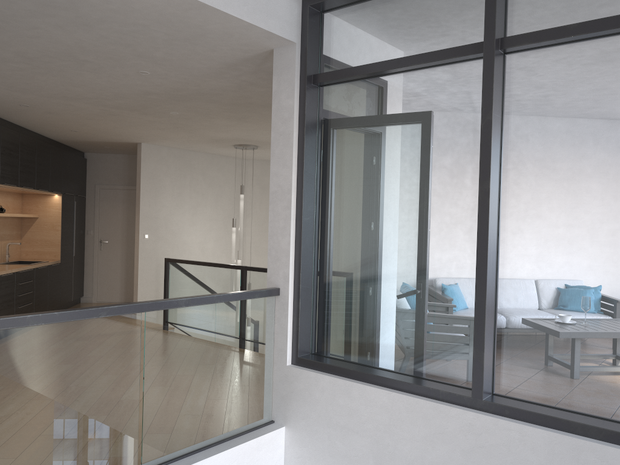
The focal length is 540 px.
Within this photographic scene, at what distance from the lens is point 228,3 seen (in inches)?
119

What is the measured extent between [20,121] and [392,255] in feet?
18.2

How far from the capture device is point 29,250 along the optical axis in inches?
331

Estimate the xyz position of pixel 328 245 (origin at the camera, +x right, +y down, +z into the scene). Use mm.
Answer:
(121, 85, 3515)

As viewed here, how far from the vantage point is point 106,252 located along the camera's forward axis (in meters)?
9.71

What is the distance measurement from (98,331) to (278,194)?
1.47m

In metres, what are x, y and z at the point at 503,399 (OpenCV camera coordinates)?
(0.99, 0.86, 2.76)

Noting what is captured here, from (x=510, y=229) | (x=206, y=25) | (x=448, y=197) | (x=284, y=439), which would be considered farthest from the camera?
(x=284, y=439)

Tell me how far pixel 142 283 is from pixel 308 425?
555 centimetres

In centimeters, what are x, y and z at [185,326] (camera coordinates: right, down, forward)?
(-69, 52, 299)

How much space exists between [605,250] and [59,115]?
5.82 meters

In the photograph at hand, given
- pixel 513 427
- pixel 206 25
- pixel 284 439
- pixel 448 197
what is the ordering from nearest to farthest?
pixel 513 427 → pixel 448 197 → pixel 206 25 → pixel 284 439

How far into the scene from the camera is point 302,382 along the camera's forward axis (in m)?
3.43

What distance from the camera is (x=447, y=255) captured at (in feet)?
9.82

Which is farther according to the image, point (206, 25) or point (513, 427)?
point (206, 25)

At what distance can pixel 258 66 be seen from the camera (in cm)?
404

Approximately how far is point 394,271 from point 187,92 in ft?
9.20

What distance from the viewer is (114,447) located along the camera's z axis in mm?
2669

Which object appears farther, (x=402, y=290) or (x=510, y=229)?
(x=402, y=290)

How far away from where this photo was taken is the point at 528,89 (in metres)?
2.72

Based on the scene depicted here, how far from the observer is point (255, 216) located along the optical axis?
998 centimetres

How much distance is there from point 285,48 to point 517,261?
2.00 m
